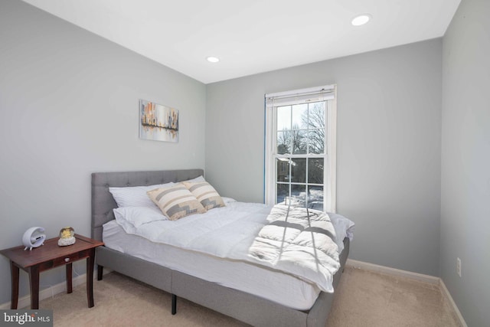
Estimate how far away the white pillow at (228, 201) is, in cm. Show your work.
Opposite edges: (223, 201), (236, 201)
Physical span ≈ 19.0 cm
Apparent span = 236 − 223 = 13 px
Focal length ≈ 240 px
Depth = focal length × physical span ÷ apparent span = 240 × 19.0 ÷ 13 = 350.8 cm
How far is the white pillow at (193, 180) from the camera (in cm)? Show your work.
Opposite edges: (182, 183), (203, 176)
Physical span ≈ 33.7 cm
Apparent span = √((203 − 182)² + (183 − 176)²) = 22 px
Depth = focal length × physical span ÷ apparent span = 240 × 33.7 ÷ 22 = 367.6 cm
